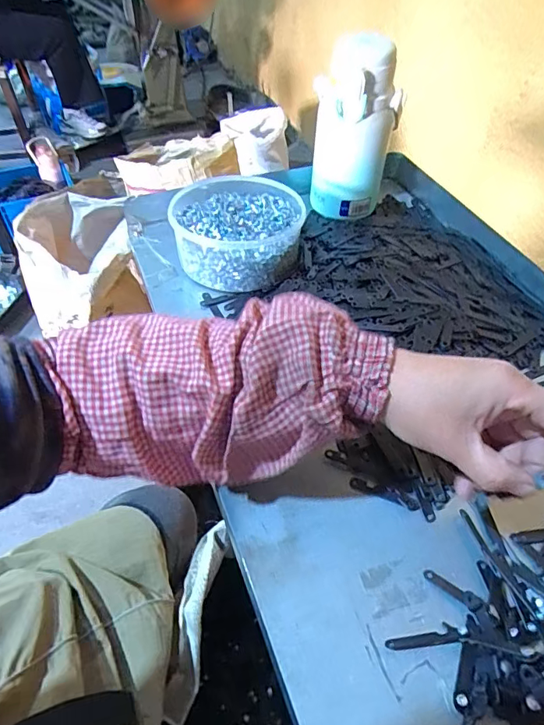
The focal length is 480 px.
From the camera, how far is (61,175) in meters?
1.98

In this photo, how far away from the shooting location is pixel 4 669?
0.40 m

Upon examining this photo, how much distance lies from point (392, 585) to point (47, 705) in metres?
0.30

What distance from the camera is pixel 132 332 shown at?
1.030 ft

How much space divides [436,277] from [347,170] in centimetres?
18.2

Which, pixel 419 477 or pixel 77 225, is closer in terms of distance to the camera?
pixel 419 477

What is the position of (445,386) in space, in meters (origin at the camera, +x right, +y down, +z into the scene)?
(0.102, 0.014, 0.281)

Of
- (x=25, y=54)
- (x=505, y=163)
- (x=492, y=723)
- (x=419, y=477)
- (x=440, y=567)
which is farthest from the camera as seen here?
(x=25, y=54)

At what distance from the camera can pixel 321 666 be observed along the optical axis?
292 millimetres

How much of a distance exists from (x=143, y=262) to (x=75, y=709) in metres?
0.45

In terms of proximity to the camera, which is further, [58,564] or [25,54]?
[25,54]

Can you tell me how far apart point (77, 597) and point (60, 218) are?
954 millimetres

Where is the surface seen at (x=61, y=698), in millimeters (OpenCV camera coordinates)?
(-176, 281, 401)

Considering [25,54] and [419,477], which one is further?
[25,54]

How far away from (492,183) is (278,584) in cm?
149.1

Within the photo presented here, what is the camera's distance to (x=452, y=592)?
32.0 cm

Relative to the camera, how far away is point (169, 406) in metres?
0.30

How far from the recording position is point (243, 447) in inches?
12.17

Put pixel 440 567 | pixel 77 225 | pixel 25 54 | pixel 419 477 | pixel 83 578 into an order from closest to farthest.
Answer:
pixel 440 567
pixel 419 477
pixel 83 578
pixel 77 225
pixel 25 54

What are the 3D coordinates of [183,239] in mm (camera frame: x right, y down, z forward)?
(-94, -131, 510)

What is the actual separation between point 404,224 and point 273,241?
0.21m

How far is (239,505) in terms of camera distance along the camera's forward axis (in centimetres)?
35.8

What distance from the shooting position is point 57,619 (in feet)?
1.54
